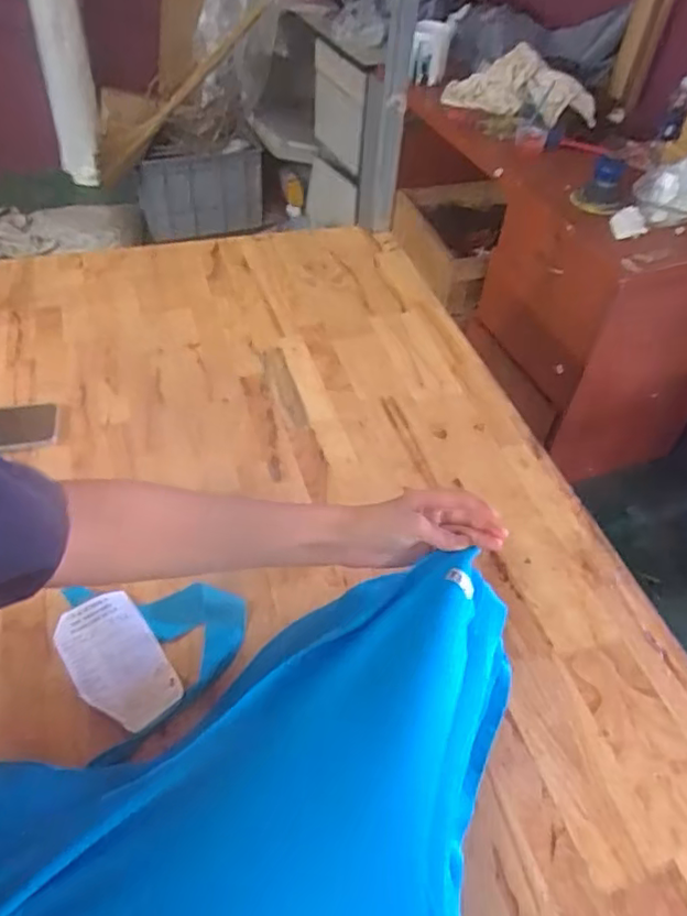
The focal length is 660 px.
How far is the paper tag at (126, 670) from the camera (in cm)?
61.6
